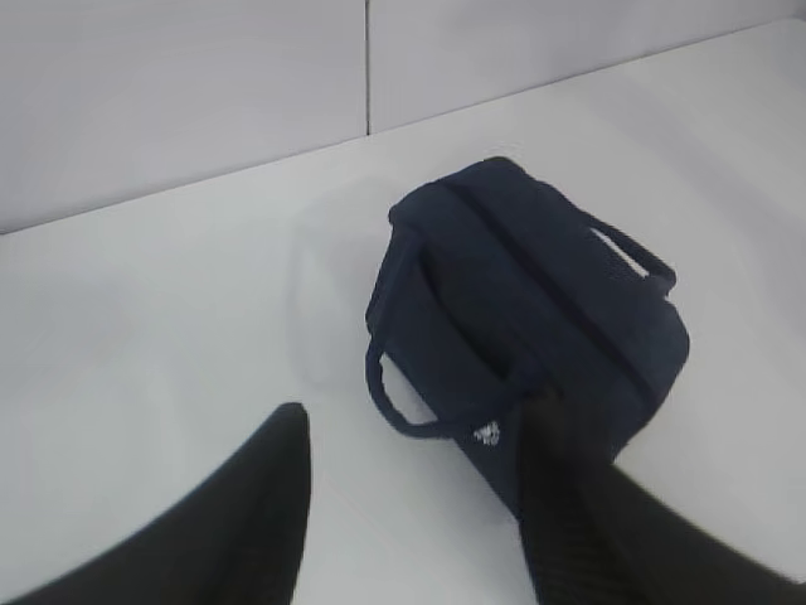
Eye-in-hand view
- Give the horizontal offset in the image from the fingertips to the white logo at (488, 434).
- 5.2 centimetres to the right.
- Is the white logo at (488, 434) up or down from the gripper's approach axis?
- Down.
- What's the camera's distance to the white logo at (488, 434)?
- 41.3 centimetres.
